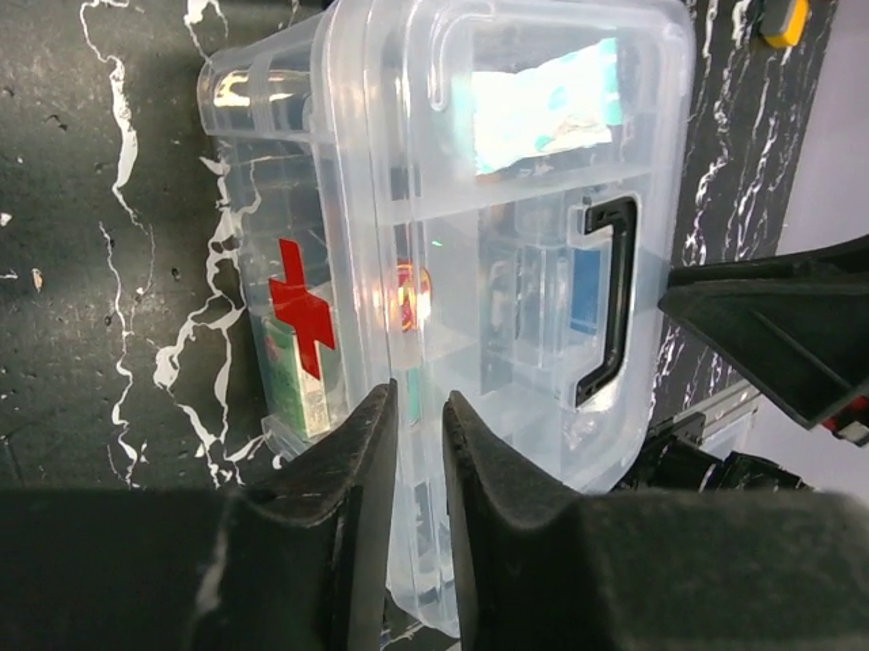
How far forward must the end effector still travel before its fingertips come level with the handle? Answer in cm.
8.6
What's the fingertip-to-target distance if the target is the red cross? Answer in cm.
8.3
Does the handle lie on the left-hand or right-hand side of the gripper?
right
